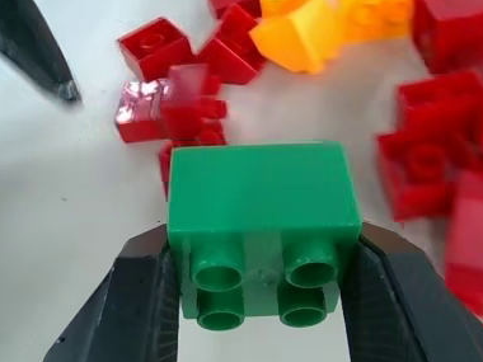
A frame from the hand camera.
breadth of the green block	32 mm
